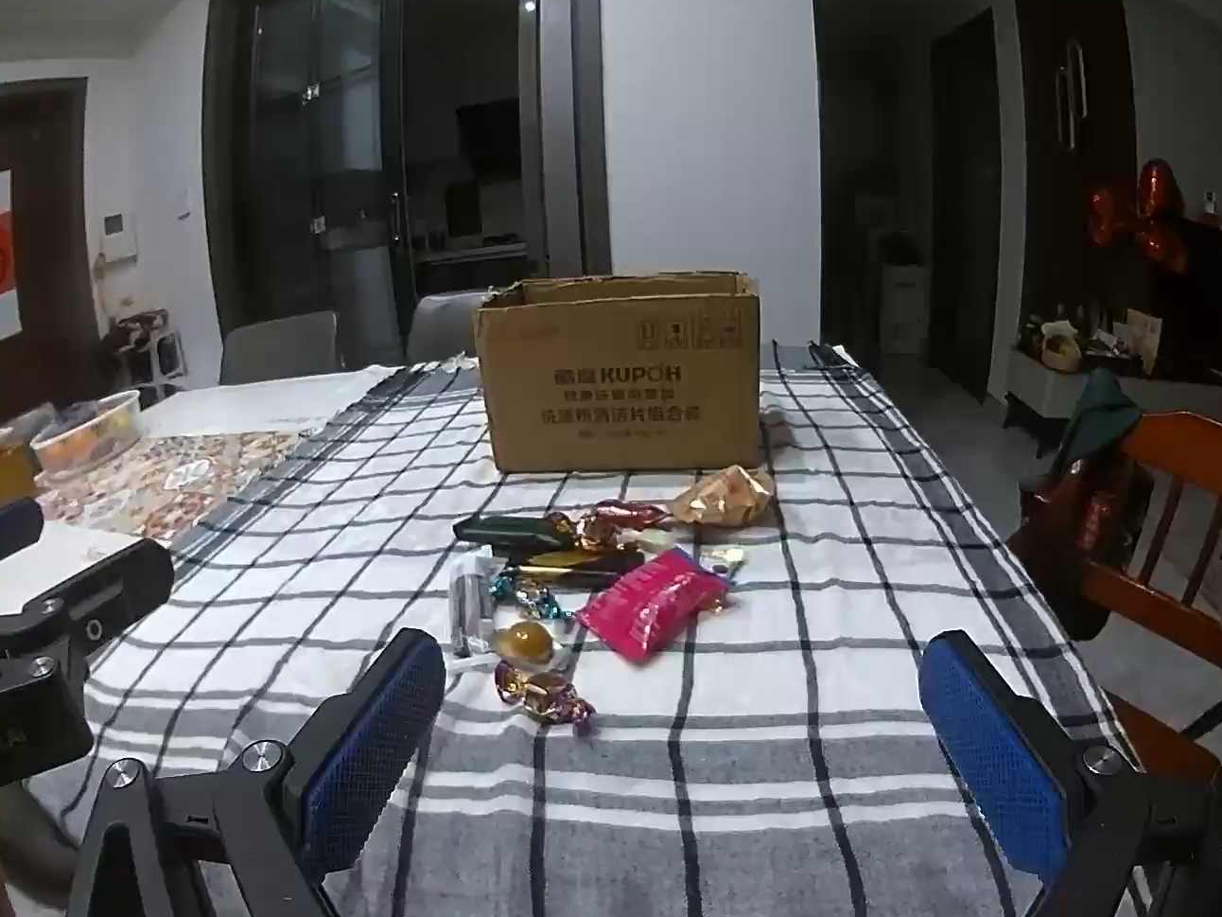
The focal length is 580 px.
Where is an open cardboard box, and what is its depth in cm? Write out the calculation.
Location: (621, 375)
Edge pixels: (480, 379), (759, 368)
Span in the image = sqrt((759 - 480)**2 + (379 - 368)**2) = 279 px
True span ~ 23.0 cm
Depth = focal length * true span / span in the image = 580 * 23.0 / 279 = 47.8 cm
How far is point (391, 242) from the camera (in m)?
1.661
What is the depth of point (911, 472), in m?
0.475
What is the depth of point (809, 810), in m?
0.203
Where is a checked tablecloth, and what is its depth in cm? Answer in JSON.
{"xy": [673, 754], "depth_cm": 23.4}
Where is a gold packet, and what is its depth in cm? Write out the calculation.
Location: (726, 496)
Edge pixels: (675, 496), (773, 496)
Span in the image = 773 - 675 = 98 px
True span ~ 6.8 cm
Depth = focal length * true span / span in the image = 580 * 6.8 / 98 = 40.2 cm
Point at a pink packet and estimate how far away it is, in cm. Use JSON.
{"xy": [653, 601], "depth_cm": 30.6}
